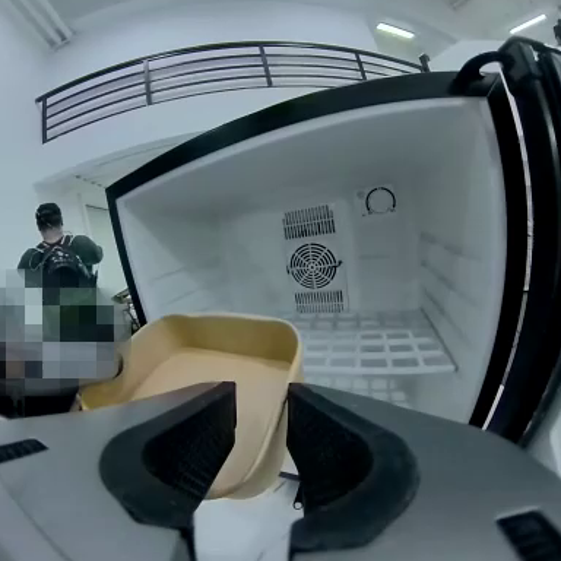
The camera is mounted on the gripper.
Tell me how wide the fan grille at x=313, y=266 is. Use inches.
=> Around 3.2 inches, I'd say.
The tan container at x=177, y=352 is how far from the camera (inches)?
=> Estimated at 8.2 inches.
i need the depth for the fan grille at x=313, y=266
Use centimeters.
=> Estimated at 37.3 centimeters.
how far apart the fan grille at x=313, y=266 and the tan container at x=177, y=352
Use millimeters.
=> It comes to 259 millimeters.
